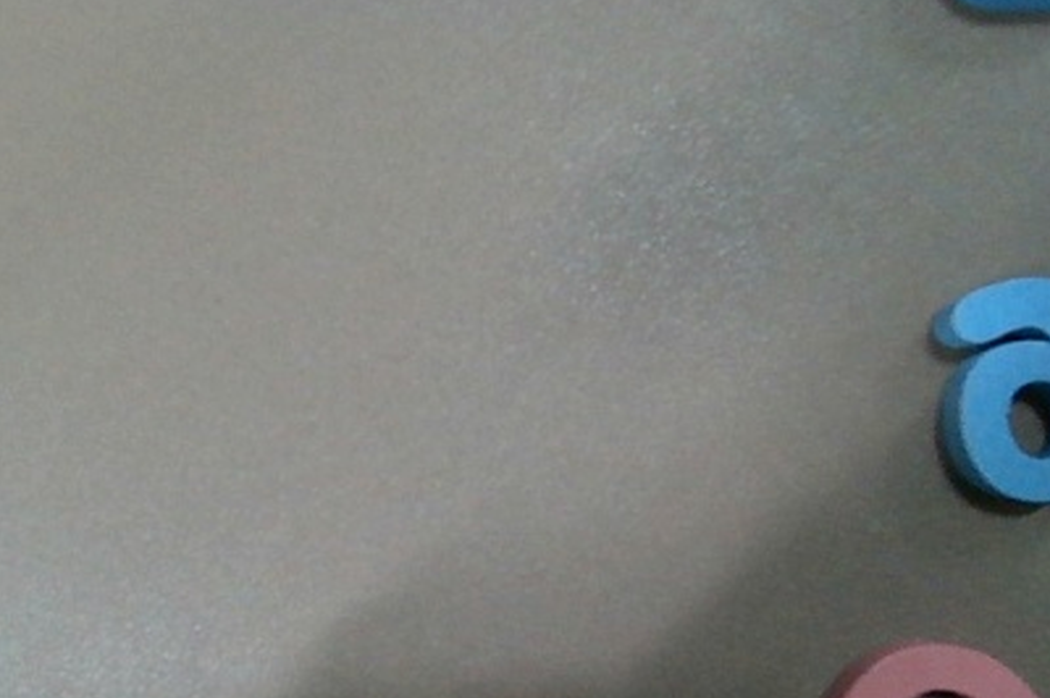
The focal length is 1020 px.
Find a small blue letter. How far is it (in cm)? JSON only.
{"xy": [1040, 334], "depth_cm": 15.1}
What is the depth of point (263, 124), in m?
0.163
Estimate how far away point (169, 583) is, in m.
0.160
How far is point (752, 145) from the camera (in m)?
0.160
